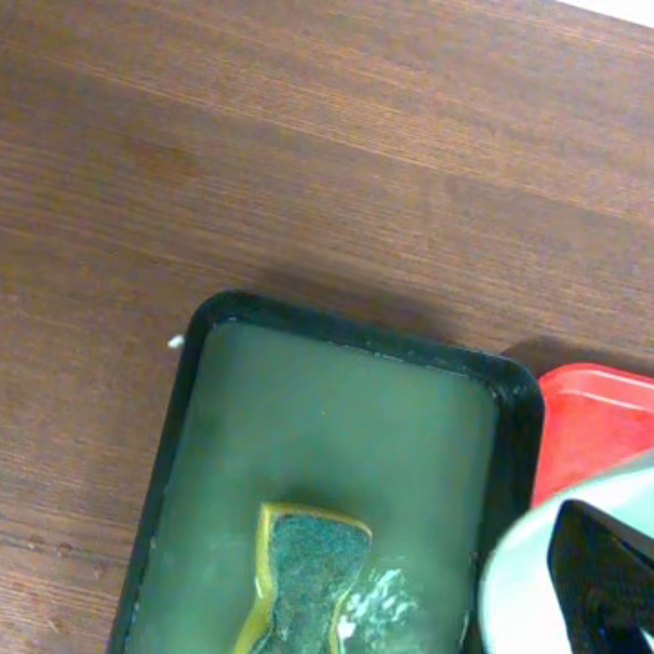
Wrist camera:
With respect to the gripper tips, the lateral displacement of the green tray near column 338, row 400 is 0.041 m right.
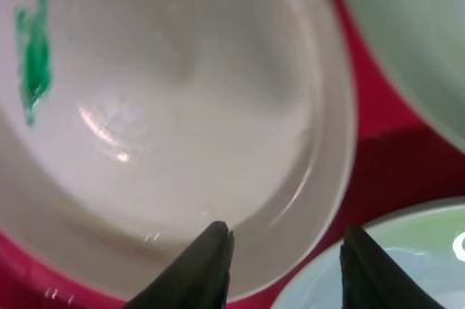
With respect to the gripper tips, the lateral displacement of the white plate near column 154, row 100 is 0.054 m left.
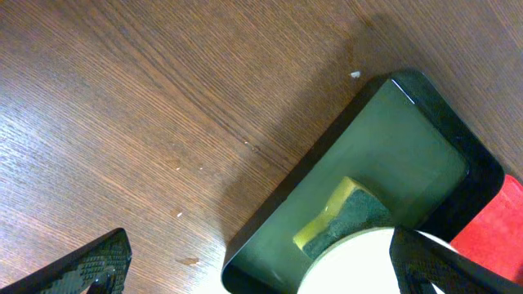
With respect to the gripper tips, the lateral displacement of the yellow-green sponge near column 347, row 214 is 0.089 m right.
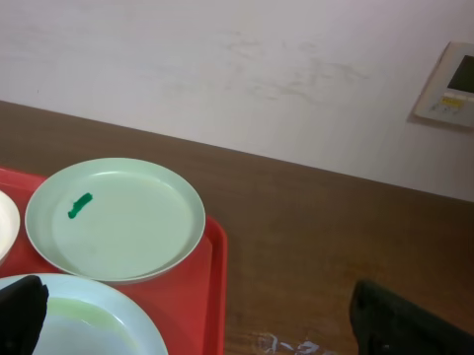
With respect to the gripper tips, the lateral displacement of the back mint plate near column 116, row 219 is 0.093 m left.
